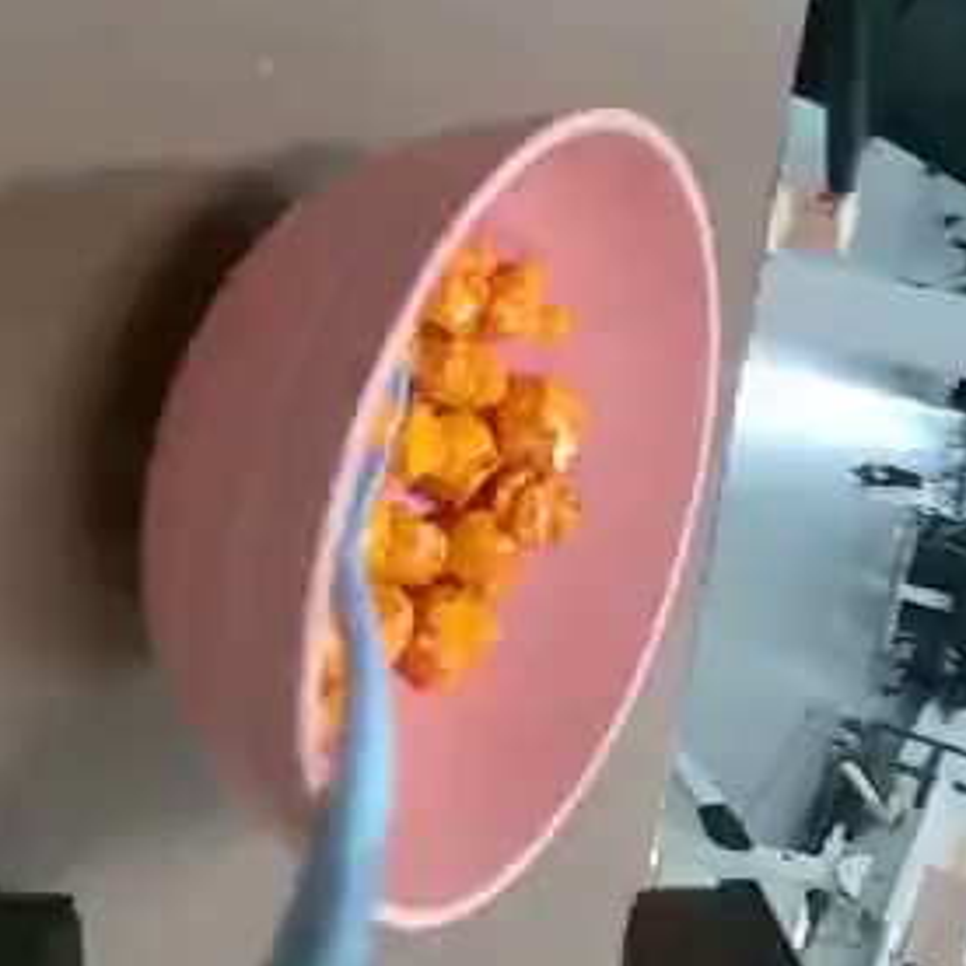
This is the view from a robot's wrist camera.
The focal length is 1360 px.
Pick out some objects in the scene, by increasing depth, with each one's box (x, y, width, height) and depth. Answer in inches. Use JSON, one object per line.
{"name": "pink bowl", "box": [144, 112, 574, 816], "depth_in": 6.9}
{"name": "orange popcorn", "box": [420, 242, 77, 94], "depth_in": 9.6}
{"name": "orange popcorn", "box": [480, 259, 66, 81], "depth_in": 9.9}
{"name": "orange popcorn", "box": [413, 329, 95, 81], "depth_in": 10.1}
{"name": "orange popcorn", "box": [371, 581, 45, 84], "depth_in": 10.1}
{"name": "orange popcorn", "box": [388, 399, 60, 91], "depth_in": 10.1}
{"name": "orange popcorn", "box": [368, 497, 80, 87], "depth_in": 10.2}
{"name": "orange popcorn", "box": [399, 584, 101, 106], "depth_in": 10.4}
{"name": "orange popcorn", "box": [416, 410, 84, 98], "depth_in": 10.5}
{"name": "orange popcorn", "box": [494, 374, 90, 98], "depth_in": 10.5}
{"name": "orange popcorn", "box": [444, 508, 78, 90], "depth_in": 10.6}
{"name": "orange popcorn", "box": [486, 469, 95, 77], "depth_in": 10.6}

